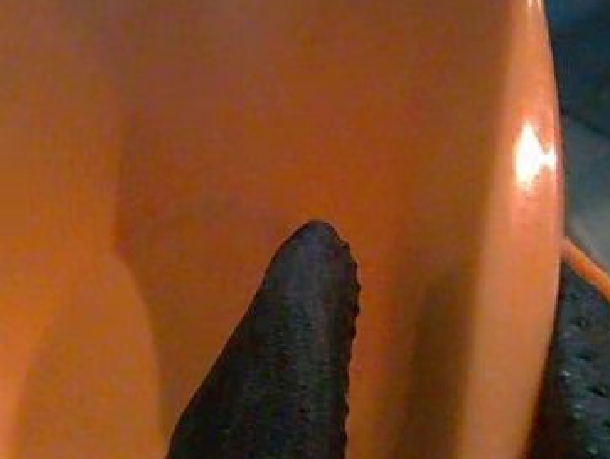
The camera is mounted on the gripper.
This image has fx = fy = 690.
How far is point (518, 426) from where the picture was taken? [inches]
2.5 inches.
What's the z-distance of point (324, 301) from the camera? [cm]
7.5 centimeters.
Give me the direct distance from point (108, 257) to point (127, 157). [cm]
2.7 centimeters.
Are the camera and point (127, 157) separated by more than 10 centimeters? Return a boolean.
True
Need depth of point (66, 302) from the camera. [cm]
18.3 centimeters.
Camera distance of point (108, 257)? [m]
0.183 meters.
